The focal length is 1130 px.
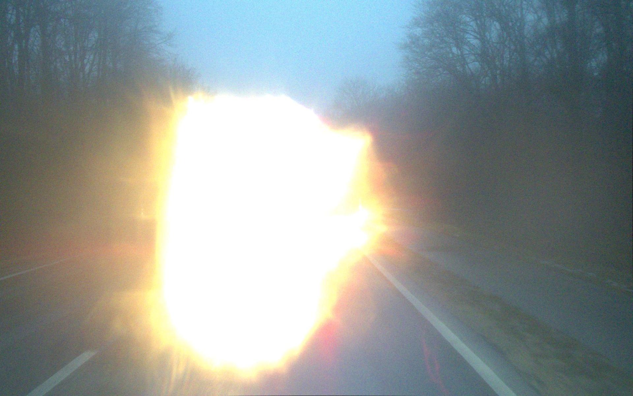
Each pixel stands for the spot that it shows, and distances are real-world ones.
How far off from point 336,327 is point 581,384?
14989 millimetres

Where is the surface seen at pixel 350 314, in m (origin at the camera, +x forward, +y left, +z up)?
(24.07, -0.78, -2.56)

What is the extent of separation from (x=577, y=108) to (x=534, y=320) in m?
34.7

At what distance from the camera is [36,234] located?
45.5 m

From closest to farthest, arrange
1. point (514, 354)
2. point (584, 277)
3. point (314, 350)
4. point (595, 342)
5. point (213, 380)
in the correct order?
point (213, 380) → point (514, 354) → point (595, 342) → point (584, 277) → point (314, 350)

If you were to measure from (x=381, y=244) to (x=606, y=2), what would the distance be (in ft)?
41.2

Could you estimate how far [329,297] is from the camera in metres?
24.1

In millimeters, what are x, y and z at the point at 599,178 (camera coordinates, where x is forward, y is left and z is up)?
(46881, -11834, 629)

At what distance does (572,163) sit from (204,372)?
3712 cm

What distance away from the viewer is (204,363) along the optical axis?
913 cm

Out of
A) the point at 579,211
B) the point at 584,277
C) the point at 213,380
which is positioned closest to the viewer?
the point at 213,380

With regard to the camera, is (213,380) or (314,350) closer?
(213,380)

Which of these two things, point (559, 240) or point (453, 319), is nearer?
point (453, 319)

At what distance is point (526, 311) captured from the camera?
46.9 feet

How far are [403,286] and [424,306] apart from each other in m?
2.99

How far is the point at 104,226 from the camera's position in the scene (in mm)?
54263

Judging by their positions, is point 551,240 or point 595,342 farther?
point 551,240

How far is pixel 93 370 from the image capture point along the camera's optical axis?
9.43 metres

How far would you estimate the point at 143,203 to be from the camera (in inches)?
1710

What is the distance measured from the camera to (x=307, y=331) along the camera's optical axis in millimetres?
23946

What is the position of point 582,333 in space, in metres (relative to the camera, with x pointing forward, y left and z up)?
(12.37, -2.94, -1.51)

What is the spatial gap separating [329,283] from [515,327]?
38.0 ft

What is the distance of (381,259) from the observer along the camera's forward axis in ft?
78.7
